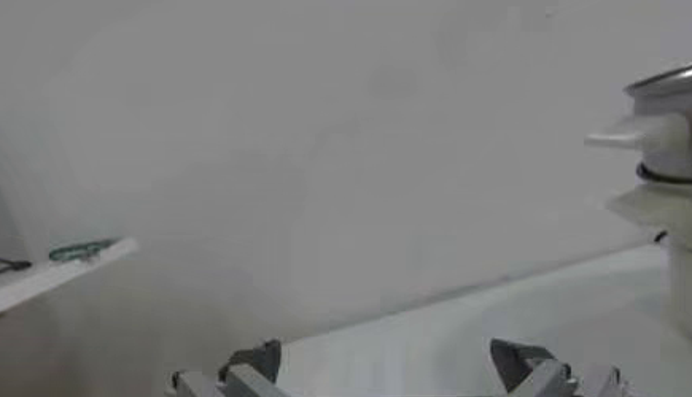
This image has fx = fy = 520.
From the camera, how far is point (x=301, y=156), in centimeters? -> 73.1 cm
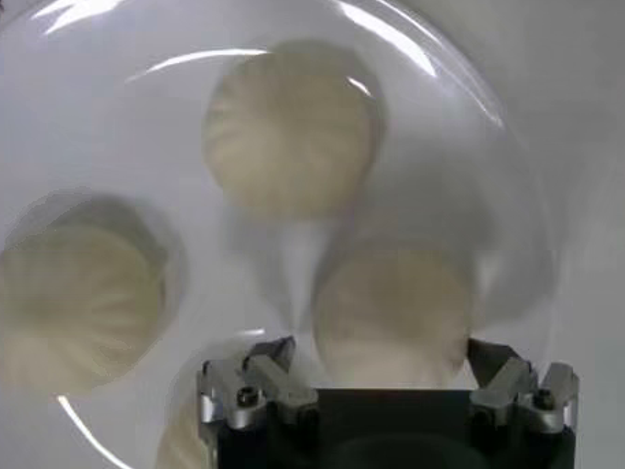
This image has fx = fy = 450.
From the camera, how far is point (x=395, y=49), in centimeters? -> 21.5 cm
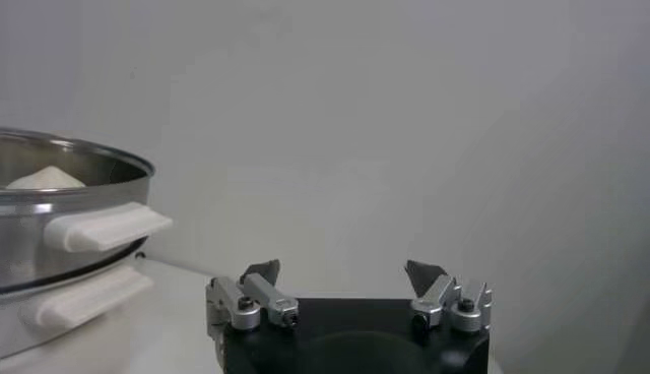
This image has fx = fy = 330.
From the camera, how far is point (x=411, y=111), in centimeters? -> 51.5 cm
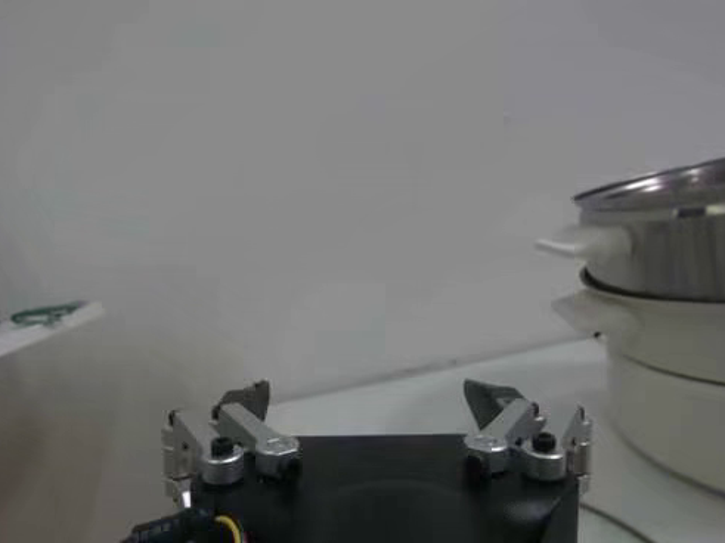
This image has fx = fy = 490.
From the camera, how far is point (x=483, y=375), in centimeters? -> 65.4 cm
